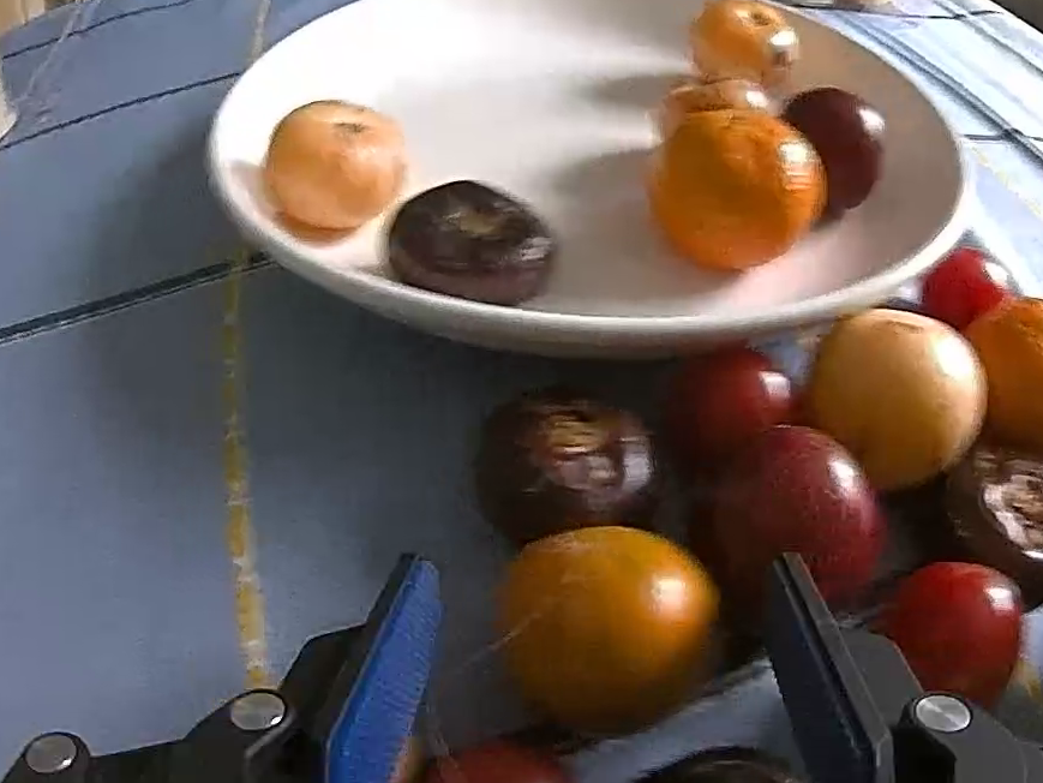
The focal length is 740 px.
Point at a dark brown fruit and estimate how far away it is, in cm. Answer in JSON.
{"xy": [462, 238], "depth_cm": 17.6}
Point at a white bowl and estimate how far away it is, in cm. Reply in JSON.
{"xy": [522, 82], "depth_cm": 29.2}
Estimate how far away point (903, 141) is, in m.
0.248
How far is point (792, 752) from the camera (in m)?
0.131
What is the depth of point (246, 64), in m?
0.320
